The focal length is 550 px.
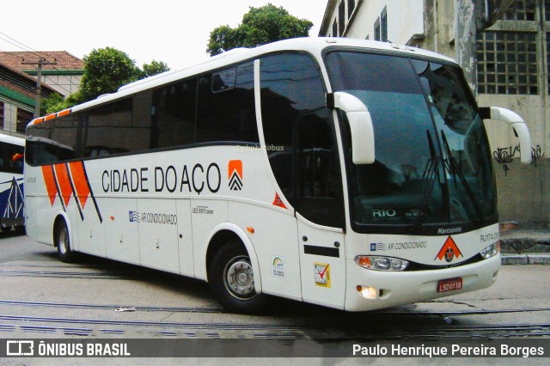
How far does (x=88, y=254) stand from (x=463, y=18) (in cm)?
923

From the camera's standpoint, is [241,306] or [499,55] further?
[499,55]

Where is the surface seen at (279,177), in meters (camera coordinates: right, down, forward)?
(0.05, -0.06, 5.93)

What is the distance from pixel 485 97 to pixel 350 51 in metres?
9.33

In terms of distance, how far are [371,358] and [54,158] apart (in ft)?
30.3

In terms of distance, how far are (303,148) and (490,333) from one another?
2.73 meters

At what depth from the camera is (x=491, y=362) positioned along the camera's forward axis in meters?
4.79

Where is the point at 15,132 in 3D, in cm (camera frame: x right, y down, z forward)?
(-1779, -345, 3744)

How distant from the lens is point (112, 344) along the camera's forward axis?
18.0 ft

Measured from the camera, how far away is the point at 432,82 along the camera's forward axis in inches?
231

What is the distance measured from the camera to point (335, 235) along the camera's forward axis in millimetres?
5219

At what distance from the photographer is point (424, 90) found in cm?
570

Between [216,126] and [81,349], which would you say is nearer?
[81,349]

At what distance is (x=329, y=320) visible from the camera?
21.0 ft

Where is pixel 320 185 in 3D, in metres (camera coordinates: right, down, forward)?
(0.45, 0.02, 5.44)

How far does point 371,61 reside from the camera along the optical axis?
5.60 metres

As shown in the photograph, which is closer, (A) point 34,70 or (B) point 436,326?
(B) point 436,326

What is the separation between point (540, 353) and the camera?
4.99 metres

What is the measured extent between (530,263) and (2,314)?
30.7 ft

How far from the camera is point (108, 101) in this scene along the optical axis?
992cm

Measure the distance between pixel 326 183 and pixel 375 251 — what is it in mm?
829

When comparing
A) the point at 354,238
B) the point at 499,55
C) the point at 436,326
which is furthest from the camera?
the point at 499,55

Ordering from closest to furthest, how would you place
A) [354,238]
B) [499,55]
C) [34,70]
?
[354,238], [499,55], [34,70]
